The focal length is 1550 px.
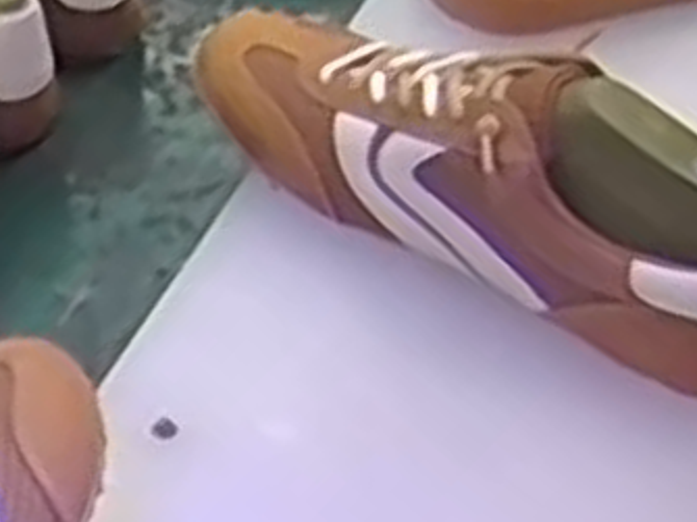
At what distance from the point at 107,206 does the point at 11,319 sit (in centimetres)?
8.7

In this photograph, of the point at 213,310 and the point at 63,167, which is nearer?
the point at 213,310

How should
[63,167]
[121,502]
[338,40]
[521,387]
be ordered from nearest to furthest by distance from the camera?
[121,502] < [521,387] < [338,40] < [63,167]

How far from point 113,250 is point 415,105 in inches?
6.60

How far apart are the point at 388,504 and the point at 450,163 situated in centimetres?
12.8

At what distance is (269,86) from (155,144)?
14.3 centimetres

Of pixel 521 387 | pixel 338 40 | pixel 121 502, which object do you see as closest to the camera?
pixel 121 502

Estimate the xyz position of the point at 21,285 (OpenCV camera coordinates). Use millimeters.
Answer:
(-142, 11, 670)

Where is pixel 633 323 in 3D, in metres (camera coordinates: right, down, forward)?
(0.104, 0.023, 0.579)

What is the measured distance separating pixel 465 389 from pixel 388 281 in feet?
0.195

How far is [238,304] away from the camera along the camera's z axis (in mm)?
596

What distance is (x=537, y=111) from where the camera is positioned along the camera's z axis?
56.4 centimetres

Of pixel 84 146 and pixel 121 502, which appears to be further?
pixel 84 146

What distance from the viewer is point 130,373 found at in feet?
1.852

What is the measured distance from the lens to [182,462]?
54.6 cm

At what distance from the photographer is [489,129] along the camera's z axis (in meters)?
0.568

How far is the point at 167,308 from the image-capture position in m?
0.590

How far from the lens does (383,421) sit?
0.568 metres

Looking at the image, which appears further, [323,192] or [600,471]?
[323,192]

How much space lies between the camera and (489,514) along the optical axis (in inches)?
21.62

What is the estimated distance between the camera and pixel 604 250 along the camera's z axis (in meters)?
0.567

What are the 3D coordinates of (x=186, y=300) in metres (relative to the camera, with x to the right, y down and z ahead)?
(-0.062, 0.015, 0.595)

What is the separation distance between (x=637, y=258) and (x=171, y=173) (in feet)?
0.840
